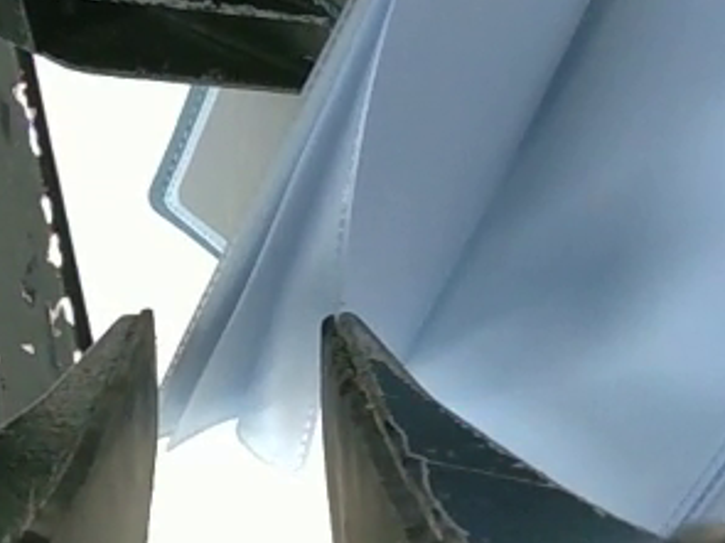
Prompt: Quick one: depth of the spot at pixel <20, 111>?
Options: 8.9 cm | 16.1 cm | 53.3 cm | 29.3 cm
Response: 29.3 cm

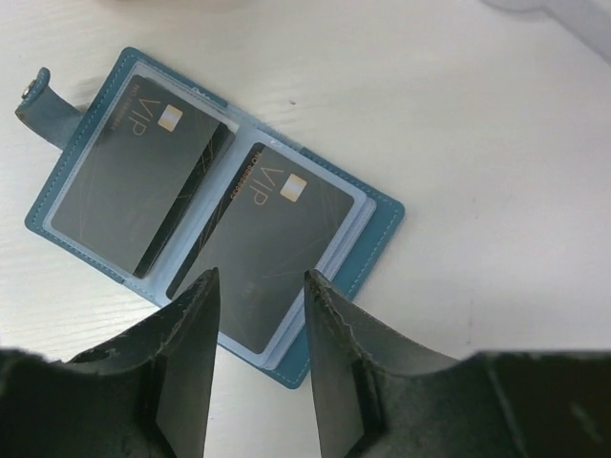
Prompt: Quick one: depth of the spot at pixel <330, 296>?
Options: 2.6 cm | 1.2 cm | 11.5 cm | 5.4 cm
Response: 11.5 cm

